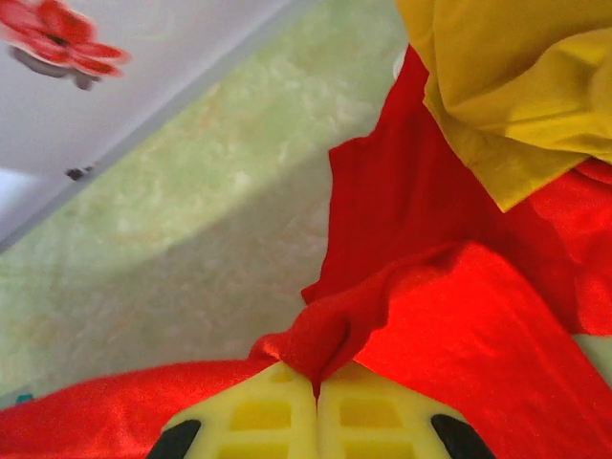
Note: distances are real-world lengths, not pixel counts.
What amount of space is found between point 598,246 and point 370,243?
127mm

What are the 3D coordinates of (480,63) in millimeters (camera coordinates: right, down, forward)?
(71, -68, 152)

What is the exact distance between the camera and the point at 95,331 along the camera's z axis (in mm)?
439

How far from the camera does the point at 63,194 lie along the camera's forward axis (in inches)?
21.42

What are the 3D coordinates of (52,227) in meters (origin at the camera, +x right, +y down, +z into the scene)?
(-0.366, -0.004, 0.525)

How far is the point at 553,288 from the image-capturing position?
19.9cm

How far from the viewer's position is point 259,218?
0.329 m

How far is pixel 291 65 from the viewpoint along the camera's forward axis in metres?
0.331

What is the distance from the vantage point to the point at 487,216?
8.57 inches

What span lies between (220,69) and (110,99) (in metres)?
0.138

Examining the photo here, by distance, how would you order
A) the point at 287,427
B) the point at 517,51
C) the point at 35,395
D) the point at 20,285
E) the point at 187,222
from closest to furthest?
the point at 287,427, the point at 517,51, the point at 187,222, the point at 35,395, the point at 20,285

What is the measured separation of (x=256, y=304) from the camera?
31.8 centimetres

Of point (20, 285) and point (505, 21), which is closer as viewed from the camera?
point (505, 21)

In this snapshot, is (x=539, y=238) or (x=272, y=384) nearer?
(x=272, y=384)

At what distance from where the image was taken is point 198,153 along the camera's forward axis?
15.02 inches

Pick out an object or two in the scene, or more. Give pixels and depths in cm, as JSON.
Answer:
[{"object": "mustard-yellow t-shirt", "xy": [516, 86], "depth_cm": 13.5}]

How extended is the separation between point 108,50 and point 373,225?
0.310 metres

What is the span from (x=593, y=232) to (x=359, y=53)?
209 millimetres
